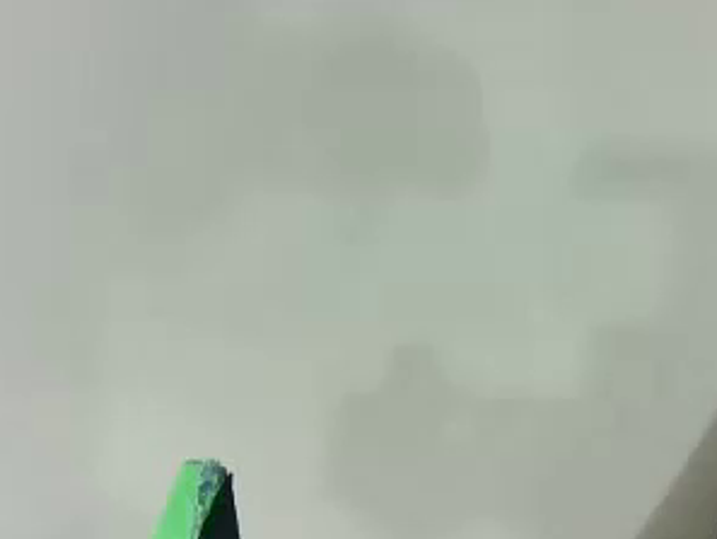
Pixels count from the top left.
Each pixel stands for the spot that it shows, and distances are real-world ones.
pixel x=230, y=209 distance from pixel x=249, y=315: 31 millimetres
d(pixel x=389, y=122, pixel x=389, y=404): 83 millimetres
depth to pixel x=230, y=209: 252 millimetres
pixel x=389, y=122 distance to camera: 257 millimetres
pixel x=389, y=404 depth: 249 millimetres
